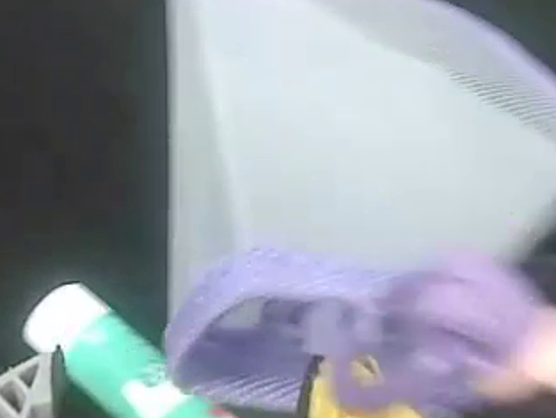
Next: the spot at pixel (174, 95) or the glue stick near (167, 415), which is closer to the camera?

the glue stick near (167, 415)

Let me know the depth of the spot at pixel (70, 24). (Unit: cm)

31.0 centimeters

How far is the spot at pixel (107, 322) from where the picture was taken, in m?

0.208 meters

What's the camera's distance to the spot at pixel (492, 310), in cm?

10.2 centimeters

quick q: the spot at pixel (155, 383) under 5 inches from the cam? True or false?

false

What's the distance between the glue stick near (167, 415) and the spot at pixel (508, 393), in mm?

114 millimeters

